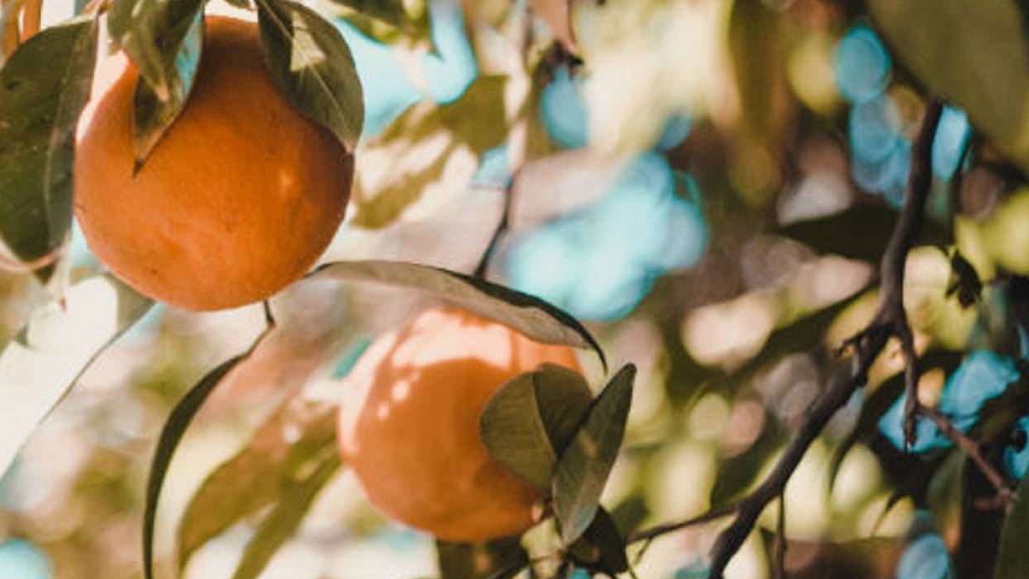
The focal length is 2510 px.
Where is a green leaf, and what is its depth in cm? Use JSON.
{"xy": [160, 473], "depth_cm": 66.8}
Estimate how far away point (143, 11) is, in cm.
53.7
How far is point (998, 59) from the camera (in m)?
0.46
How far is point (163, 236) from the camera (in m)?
0.60
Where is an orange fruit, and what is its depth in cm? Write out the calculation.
Pixel: (211, 183)
Edge pixels: (75, 183), (353, 177)
Size in the image = √((353 − 75)² + (183 − 177)²) = 278 px
Physical size ≈ 6.7 cm
Depth = focal length × physical size ÷ size in the image = 2510 × 6.7 ÷ 278 = 60.5 cm
